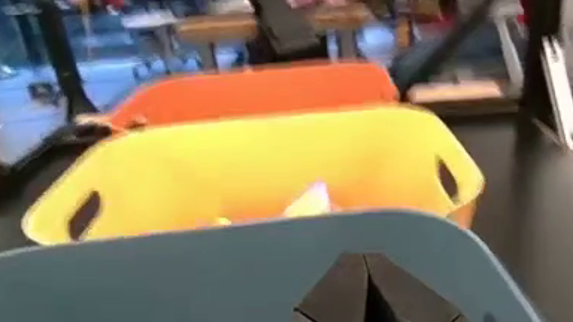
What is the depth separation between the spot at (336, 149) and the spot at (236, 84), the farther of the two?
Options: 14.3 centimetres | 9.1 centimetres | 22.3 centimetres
22.3 centimetres
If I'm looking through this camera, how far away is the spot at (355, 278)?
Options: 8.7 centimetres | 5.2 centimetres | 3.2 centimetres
8.7 centimetres
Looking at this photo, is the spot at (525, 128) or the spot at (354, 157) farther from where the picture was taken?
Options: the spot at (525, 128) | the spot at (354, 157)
the spot at (525, 128)
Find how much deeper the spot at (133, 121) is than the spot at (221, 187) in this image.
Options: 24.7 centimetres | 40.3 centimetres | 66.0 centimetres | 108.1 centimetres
24.7 centimetres
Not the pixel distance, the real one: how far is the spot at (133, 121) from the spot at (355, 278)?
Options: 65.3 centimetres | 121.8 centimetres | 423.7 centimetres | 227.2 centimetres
65.3 centimetres
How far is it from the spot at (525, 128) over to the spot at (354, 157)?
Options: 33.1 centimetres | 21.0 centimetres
33.1 centimetres
